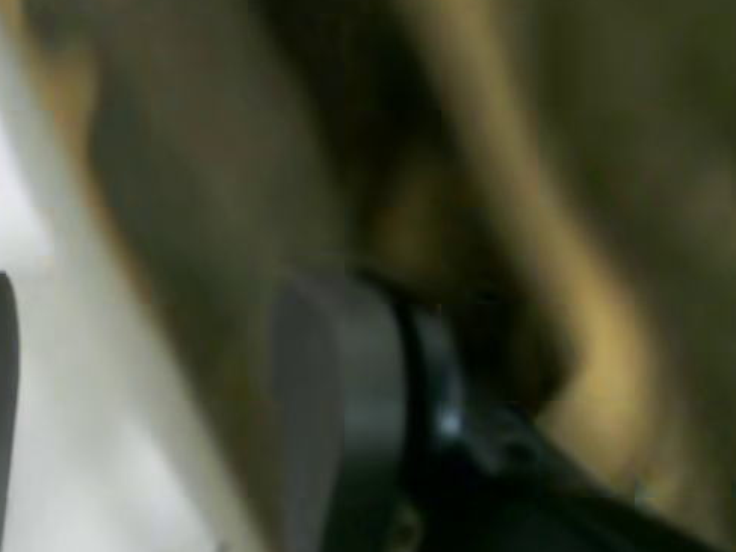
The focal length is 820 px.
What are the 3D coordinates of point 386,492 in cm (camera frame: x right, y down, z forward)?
(0.2, 2.2, 8.4)

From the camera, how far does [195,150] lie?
0.17 m

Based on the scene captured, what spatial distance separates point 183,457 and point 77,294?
0.04 metres

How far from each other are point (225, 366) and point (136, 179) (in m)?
0.04

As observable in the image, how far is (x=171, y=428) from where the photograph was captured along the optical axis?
15.9cm

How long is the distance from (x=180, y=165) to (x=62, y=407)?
5.5cm

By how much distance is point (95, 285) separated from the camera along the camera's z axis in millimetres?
161

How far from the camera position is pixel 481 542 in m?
0.08

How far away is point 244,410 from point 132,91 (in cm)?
7.0

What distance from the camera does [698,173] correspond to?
175mm

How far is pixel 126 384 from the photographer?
159 mm

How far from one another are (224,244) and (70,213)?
0.109 feet

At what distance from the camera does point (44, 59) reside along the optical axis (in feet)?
0.55

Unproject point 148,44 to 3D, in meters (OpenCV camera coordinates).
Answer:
(-0.046, -0.048, 0.170)

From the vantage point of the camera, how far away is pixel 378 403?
8.4 centimetres

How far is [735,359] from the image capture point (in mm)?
173

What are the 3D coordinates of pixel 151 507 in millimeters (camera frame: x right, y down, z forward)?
(-43, 46, 156)

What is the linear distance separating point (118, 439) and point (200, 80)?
74 millimetres
